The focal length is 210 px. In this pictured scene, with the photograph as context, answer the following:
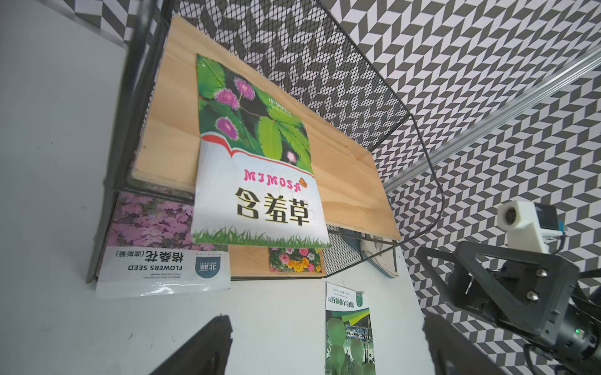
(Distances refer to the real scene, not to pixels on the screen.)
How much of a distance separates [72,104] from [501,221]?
52.8 centimetres

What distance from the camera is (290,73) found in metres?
0.420

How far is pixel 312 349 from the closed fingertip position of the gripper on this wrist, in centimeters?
28.2

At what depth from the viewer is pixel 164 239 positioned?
247 millimetres

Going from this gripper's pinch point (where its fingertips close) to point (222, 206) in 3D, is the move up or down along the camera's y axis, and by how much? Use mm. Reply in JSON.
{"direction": "up", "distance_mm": 46}

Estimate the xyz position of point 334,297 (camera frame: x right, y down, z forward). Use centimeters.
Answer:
(3.8, 17.8, 40.3)

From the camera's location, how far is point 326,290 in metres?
0.398

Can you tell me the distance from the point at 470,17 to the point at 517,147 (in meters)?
0.362

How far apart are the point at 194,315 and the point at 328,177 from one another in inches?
8.26

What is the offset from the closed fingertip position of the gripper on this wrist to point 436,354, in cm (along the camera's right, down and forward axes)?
(4.6, 0.5, -1.5)

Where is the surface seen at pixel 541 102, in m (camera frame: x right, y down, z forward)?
(0.587, -0.236, 0.545)

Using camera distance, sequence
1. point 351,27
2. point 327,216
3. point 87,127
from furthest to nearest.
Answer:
point 351,27 → point 87,127 → point 327,216

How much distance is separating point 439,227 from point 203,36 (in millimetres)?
738

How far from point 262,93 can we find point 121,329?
0.804 ft

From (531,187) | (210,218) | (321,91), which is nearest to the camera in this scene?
(210,218)

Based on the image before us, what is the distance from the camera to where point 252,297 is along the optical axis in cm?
29.3

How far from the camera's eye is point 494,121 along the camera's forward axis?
1.966 feet

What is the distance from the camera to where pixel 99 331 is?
0.182 meters

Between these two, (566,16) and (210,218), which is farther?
(566,16)

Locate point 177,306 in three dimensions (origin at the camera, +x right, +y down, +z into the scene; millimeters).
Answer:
(-150, 110, 228)

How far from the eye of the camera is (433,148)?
694 mm

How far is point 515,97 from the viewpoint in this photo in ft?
1.863

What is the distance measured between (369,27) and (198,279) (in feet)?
1.535

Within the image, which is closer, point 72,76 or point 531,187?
point 72,76

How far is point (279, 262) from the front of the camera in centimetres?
33.7

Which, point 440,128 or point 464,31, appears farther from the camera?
point 440,128

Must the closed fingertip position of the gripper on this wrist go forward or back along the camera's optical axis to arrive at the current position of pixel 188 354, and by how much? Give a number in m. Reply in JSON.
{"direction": "back", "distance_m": 0.029}
